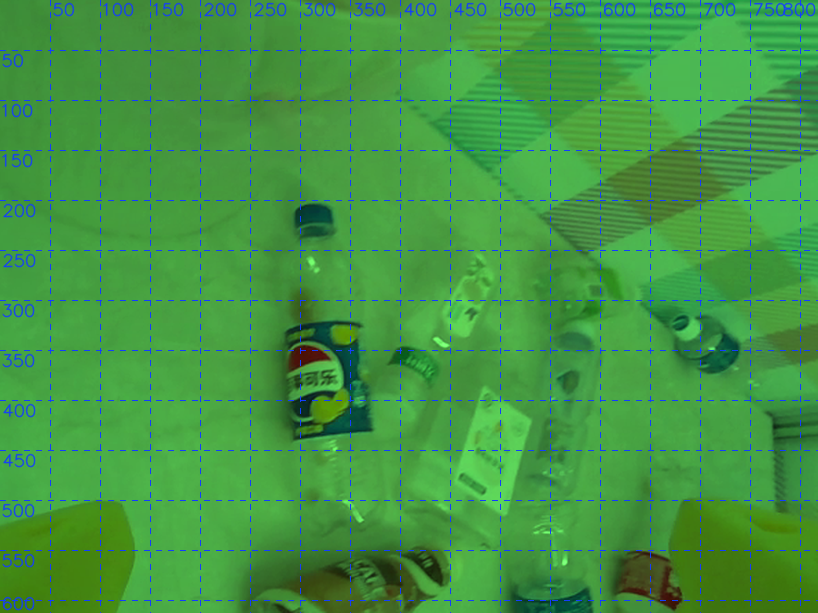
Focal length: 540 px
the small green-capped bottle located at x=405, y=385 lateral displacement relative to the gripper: right 0.6 centimetres
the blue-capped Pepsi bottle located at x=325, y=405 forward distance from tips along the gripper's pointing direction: 22.7 centimetres
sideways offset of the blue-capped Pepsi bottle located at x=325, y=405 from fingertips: left 4.7 centimetres
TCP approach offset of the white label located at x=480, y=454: 26.8 centimetres
